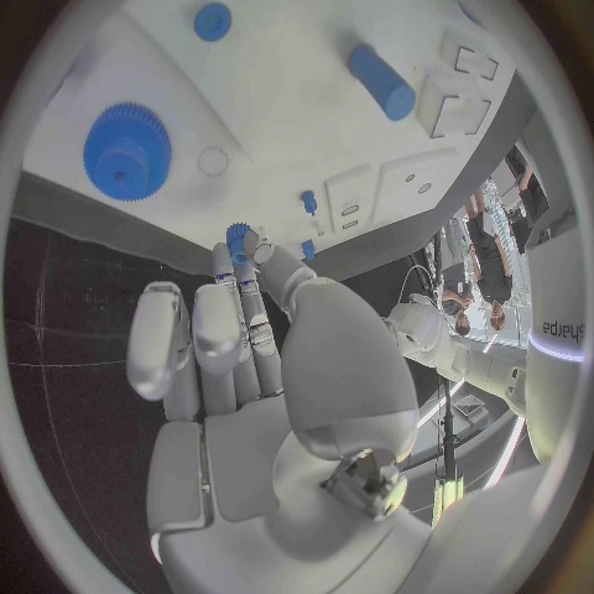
### The surface at (x=328, y=129) is how far from the camera (centimeters)? Use a full sentence.
The depth of the surface at (x=328, y=129) is 10.1 cm.

### Which sits further from the lens, the surface at (x=166, y=147) or the surface at (x=321, y=188)? Use a full sentence.
Of the surface at (x=321, y=188) and the surface at (x=166, y=147), the one sitting further away is the surface at (x=321, y=188).

### Check whether the surface at (x=295, y=125) lies at a greater depth than the surface at (x=246, y=209). Answer yes or no.
no

### Need to know if the surface at (x=151, y=217) is further from the camera than the surface at (x=365, y=182). Answer yes or no.
no

